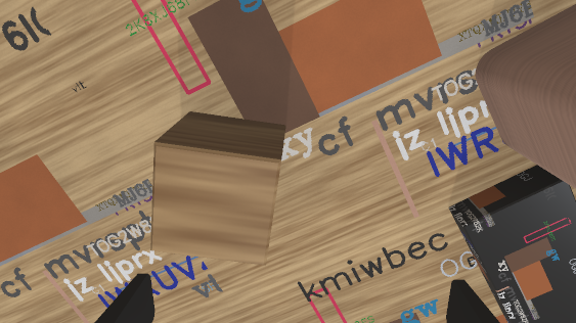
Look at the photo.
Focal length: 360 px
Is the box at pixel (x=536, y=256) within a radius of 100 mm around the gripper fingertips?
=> no
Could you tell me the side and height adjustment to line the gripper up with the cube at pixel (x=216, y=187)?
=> left 37 mm and up 13 mm
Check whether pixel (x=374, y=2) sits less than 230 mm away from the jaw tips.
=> yes
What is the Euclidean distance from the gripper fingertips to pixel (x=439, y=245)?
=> roughly 145 mm
